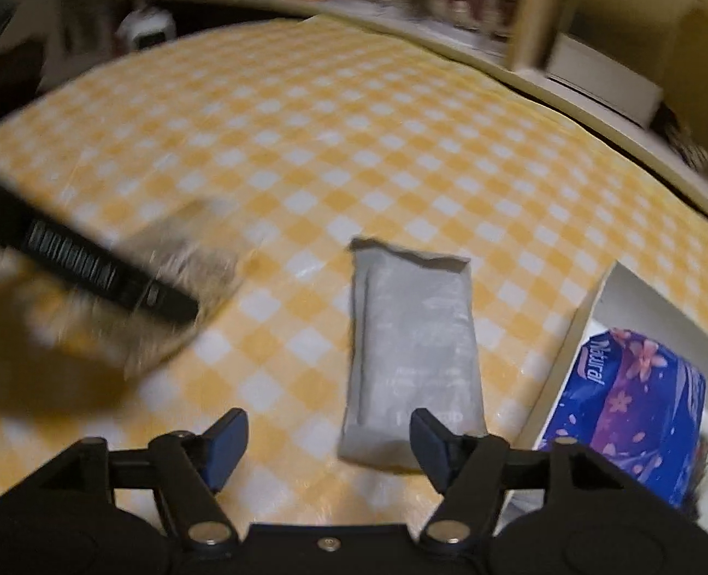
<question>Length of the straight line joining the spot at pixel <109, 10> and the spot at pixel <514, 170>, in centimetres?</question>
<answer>147.5</answer>
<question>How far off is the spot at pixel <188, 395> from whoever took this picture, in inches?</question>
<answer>7.6</answer>
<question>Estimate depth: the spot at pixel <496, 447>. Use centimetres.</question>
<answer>8.5</answer>
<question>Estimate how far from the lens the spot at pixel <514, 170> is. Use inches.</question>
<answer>13.8</answer>
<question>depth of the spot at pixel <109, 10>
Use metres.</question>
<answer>0.988</answer>
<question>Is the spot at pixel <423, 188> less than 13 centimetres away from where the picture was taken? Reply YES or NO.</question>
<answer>NO</answer>
